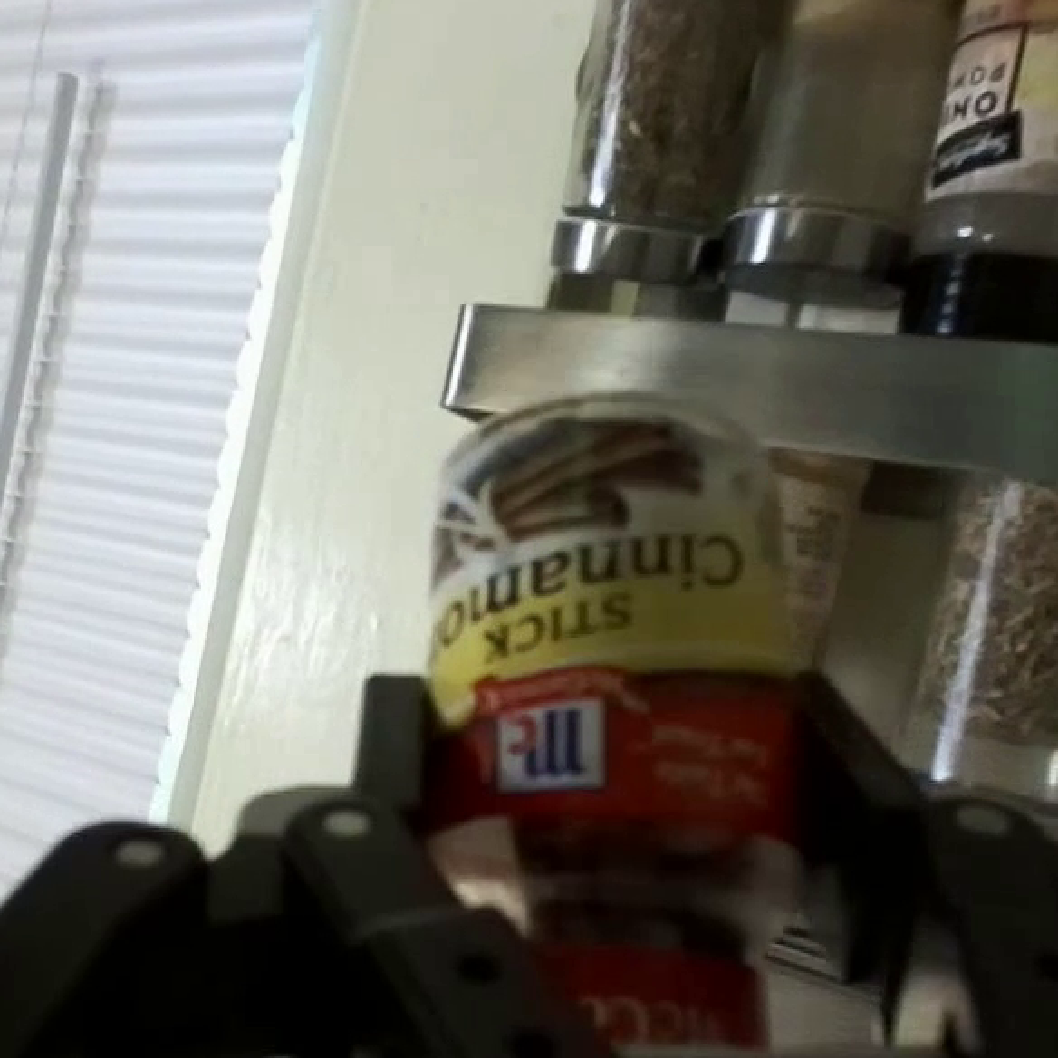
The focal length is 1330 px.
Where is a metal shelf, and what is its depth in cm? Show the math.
Position in the image: (988, 408)
Opposite edges: (967, 470), (978, 342)
Apparent span = √((978 - 967)² + (470 - 342)²) = 128 px
Physical span ≈ 2.4 cm
Distance from the camera = focal length · physical span / apparent span = 1330 · 2.4 / 128 = 24.9 cm
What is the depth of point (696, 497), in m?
0.15
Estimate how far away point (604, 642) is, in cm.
14.5
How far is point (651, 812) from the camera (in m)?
0.14
